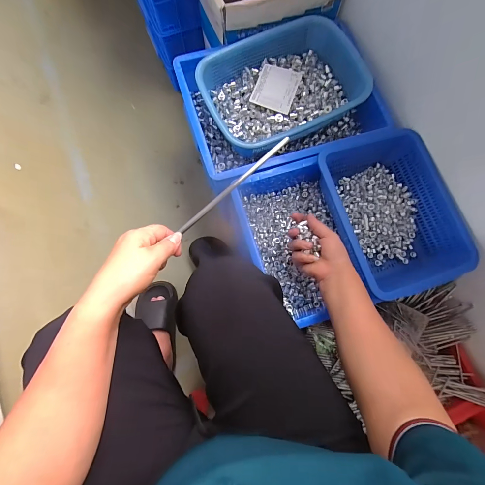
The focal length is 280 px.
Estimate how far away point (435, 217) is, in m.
0.524
